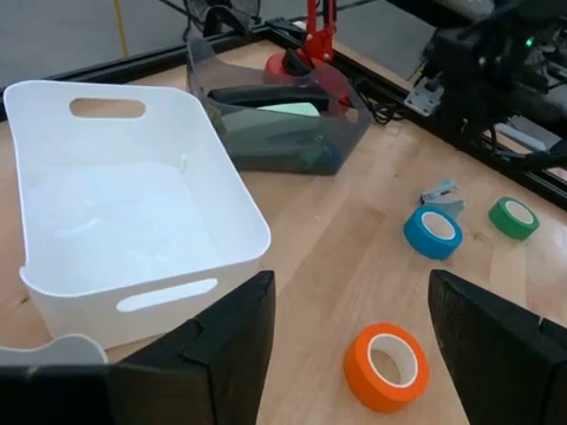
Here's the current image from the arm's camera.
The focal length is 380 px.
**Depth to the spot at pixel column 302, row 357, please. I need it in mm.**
Approx. 293 mm.

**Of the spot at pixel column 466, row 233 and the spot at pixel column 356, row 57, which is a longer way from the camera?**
The spot at pixel column 356, row 57.

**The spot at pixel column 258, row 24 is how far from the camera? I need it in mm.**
Approx. 697 mm.

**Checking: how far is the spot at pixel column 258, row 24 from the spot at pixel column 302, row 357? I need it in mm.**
Approx. 609 mm.

